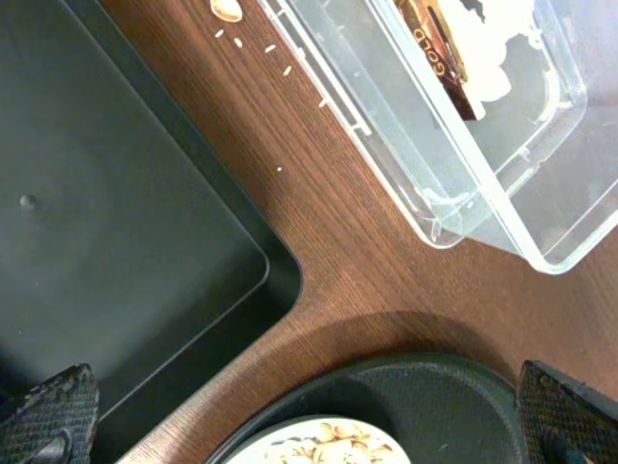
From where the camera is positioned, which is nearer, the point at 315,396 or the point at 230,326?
the point at 230,326

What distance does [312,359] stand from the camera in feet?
1.02

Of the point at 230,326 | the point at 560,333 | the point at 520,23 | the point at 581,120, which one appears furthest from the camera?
the point at 560,333

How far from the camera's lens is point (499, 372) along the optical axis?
37.9cm

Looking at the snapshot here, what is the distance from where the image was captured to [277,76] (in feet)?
0.90

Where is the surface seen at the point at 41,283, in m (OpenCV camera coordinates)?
(-0.151, 0.029, 0.242)

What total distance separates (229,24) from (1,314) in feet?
0.69

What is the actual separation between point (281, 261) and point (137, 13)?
0.16 meters

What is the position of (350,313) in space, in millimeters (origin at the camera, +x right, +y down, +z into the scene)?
(30, 60, 317)

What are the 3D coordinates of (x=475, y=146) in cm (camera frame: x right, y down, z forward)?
(7.9, -4.0, 20.4)

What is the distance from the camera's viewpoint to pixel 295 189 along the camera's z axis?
0.29 metres

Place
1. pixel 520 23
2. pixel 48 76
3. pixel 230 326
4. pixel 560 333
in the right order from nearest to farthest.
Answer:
pixel 48 76 → pixel 230 326 → pixel 520 23 → pixel 560 333

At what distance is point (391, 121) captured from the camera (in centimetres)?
29.2

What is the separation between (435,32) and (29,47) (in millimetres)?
227

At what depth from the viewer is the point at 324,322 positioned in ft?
1.02

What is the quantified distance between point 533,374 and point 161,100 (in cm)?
22.5

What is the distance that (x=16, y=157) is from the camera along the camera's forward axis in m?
0.23

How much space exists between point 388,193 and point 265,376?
0.16 m

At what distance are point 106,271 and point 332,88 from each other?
0.18 meters

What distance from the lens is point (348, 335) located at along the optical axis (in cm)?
32.0

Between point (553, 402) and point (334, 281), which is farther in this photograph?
point (334, 281)

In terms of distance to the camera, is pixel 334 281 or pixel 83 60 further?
pixel 334 281

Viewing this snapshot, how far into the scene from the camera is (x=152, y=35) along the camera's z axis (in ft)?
0.80
